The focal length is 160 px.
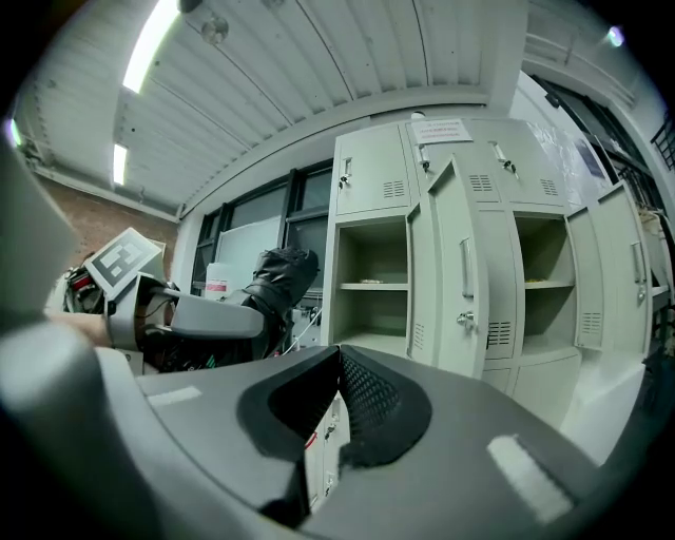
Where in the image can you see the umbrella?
(276, 277)

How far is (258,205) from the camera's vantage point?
2.07 meters

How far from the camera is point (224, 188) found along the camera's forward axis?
6.686ft

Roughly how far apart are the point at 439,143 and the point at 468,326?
593 mm

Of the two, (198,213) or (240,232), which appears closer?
(240,232)

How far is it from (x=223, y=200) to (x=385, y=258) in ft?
9.80

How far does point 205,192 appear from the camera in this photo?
2118mm

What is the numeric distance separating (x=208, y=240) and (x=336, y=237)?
3.08 meters

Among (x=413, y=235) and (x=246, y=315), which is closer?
(x=246, y=315)

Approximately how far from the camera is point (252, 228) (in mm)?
1971

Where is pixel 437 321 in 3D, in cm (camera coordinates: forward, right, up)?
(26.6, 18.5, -10.2)

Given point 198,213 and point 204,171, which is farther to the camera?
point 198,213

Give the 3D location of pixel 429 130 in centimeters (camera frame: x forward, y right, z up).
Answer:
(43.9, 33.9, 51.6)

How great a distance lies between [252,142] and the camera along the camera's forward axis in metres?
1.48

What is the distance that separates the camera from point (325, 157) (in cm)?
153.0

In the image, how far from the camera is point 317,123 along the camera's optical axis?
123.4 cm

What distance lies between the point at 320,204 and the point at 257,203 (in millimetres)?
1150

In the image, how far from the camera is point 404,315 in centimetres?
75.7
